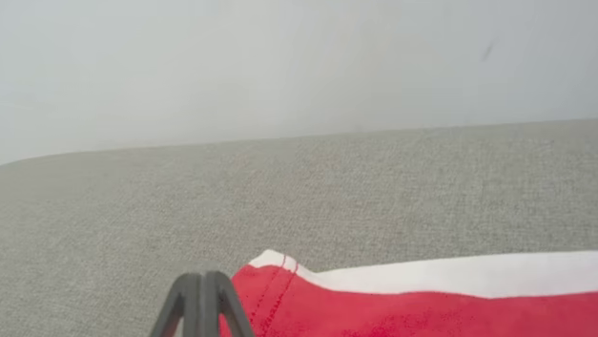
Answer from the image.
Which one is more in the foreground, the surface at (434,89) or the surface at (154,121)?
The surface at (434,89).
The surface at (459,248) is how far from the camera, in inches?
8.3 in.
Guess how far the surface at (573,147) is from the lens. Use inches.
10.6 in.
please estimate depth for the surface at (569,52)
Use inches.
17.8 in.
